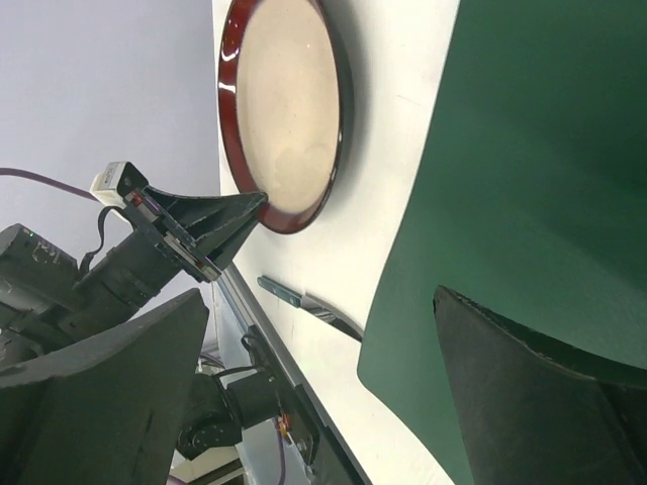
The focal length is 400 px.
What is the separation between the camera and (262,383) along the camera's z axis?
1.697ft

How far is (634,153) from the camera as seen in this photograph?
0.13 m

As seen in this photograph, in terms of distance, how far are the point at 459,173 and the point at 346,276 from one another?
148mm

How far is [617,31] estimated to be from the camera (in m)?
0.13

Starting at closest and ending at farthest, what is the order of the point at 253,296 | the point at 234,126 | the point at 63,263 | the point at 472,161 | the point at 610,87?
1. the point at 610,87
2. the point at 472,161
3. the point at 63,263
4. the point at 234,126
5. the point at 253,296

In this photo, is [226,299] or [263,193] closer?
[263,193]

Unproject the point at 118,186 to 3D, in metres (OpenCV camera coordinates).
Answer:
(-0.191, -0.057, 0.369)

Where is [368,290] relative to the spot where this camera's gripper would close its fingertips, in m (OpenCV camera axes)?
(0.037, 0.016, 0.154)

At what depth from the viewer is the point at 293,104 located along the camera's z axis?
32.0cm

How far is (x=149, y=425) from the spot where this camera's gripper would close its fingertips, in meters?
0.07

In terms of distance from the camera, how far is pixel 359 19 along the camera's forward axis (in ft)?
0.79

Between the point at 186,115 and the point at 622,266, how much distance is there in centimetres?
61.6

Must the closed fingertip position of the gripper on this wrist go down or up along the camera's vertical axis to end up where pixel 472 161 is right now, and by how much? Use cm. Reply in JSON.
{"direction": "up", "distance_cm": 6.0}

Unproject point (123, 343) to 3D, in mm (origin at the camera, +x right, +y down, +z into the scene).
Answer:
(-46, 22, 90)

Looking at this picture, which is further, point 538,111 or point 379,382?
point 379,382

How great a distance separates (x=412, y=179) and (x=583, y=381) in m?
0.18

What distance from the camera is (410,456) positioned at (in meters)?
0.31

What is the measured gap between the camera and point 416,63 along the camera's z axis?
8.36 inches

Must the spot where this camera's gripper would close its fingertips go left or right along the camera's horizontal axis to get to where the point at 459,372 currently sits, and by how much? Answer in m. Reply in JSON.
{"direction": "right", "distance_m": 0.044}

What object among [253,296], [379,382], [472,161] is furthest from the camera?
[253,296]

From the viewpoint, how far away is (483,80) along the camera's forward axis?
0.18m

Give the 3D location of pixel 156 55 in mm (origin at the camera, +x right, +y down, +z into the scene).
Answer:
(-235, -272, 555)

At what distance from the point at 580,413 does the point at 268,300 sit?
1.522ft

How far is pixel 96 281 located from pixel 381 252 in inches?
9.56

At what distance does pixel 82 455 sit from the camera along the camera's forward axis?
0.07 meters

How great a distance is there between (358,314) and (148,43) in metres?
0.48

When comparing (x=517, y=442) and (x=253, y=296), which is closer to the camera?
(x=517, y=442)
